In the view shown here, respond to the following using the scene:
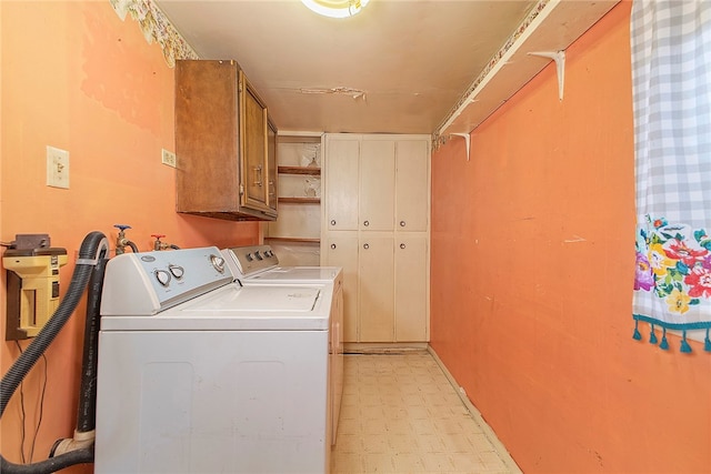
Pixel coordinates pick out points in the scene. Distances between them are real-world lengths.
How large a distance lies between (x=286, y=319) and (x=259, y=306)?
15 cm

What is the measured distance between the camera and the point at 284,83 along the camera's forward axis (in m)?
2.08

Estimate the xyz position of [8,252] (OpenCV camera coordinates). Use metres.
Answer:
(-0.87, 0.04, 0.77)

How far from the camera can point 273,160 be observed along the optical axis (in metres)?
2.48

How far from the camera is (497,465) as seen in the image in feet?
5.26

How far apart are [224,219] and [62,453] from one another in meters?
1.52

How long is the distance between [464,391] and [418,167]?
2.06 metres

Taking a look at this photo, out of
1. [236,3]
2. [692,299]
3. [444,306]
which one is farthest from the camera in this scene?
[444,306]

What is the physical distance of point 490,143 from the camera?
71.8 inches

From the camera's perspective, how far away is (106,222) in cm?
111

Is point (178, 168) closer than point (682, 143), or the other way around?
point (682, 143)

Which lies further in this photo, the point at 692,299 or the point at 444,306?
the point at 444,306

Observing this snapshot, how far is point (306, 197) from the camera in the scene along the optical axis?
3371mm

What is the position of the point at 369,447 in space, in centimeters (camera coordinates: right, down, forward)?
(8, 118, 173)

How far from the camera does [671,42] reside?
0.73m

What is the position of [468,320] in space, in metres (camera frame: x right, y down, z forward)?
(0.79, 0.58, 2.15)

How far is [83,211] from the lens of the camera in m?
1.01

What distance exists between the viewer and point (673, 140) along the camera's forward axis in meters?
0.72

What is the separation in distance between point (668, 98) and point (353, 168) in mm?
2540

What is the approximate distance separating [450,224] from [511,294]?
1042 mm

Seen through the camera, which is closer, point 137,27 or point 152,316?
point 152,316

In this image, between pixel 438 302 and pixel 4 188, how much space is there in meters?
2.79

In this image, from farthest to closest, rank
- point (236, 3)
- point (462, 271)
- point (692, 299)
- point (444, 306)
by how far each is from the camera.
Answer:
point (444, 306) → point (462, 271) → point (236, 3) → point (692, 299)
